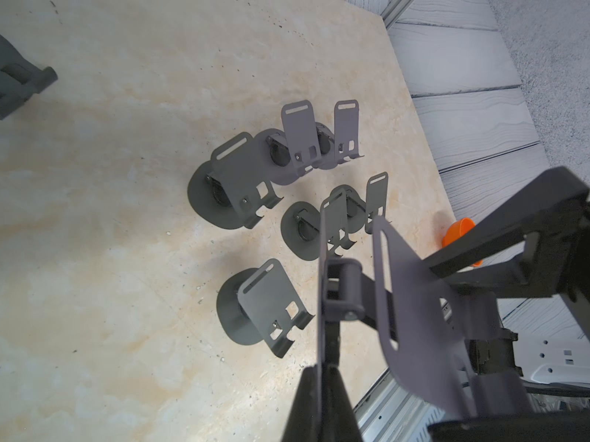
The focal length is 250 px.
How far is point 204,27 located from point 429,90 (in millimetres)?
579

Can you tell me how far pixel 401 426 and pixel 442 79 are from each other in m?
0.739

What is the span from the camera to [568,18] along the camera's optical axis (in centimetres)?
46.4

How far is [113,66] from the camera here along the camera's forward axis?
291 mm

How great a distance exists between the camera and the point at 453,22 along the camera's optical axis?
599 millimetres

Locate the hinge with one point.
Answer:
(342, 291)

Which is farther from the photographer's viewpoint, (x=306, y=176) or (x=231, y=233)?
(x=306, y=176)

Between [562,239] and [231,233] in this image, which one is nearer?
[562,239]

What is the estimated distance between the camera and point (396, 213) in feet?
1.670

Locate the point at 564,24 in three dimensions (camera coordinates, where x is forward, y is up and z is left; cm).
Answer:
(47.0, 36.5, -53.1)

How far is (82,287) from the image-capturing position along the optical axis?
23.0cm

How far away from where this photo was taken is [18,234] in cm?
22.0

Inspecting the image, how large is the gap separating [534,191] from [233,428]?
31.9 cm

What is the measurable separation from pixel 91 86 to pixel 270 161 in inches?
7.92

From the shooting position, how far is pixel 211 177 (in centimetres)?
30.3

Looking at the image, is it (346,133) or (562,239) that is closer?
(562,239)

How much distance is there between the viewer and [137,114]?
0.291 m

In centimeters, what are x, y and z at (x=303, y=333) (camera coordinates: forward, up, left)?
(32.9, -14.4, -1.3)
